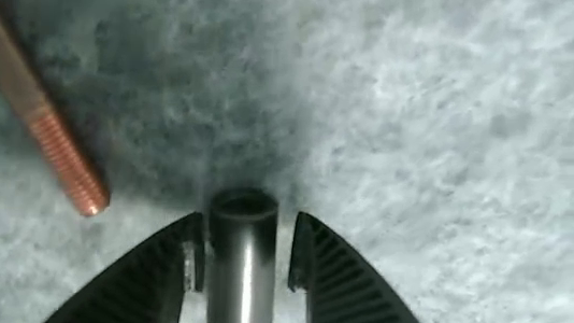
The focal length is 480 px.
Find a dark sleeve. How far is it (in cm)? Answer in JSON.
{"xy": [243, 277], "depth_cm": 11.1}
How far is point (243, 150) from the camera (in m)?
0.122
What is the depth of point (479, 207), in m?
0.128
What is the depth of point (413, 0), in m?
0.114
